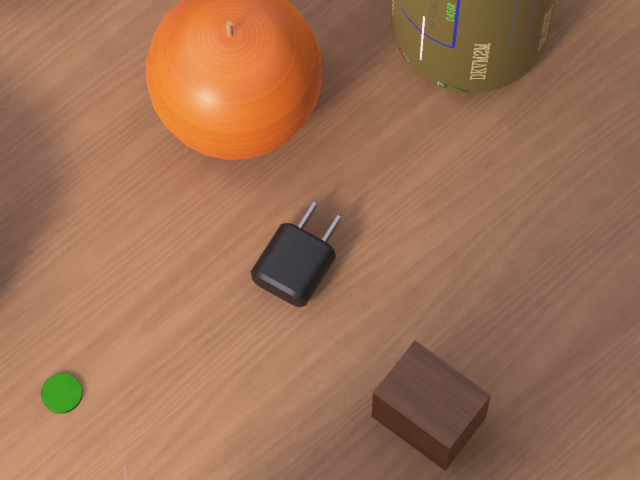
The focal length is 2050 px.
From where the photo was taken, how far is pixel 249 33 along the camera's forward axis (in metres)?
0.894

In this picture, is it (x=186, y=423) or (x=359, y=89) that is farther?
(x=359, y=89)

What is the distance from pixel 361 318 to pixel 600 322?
0.352 ft

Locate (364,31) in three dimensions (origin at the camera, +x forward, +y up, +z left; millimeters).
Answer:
(975, 99, -21)

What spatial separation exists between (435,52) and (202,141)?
0.374 feet

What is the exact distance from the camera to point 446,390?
34.34 inches

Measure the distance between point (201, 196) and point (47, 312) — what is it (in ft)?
0.290

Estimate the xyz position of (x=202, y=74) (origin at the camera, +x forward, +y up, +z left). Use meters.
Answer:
(0.891, 0.072, 0.051)

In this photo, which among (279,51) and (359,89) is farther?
(359,89)

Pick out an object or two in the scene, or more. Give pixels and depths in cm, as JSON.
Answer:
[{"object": "charger", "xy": [295, 261], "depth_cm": 91.5}]

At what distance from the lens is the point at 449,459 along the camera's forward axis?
2.901 feet

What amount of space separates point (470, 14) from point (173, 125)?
0.141 m

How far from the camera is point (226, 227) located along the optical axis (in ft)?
3.081

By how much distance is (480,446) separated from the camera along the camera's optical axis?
0.900m

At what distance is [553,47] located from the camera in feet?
3.185

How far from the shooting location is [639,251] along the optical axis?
93.3cm

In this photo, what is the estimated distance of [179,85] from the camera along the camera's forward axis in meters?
0.896
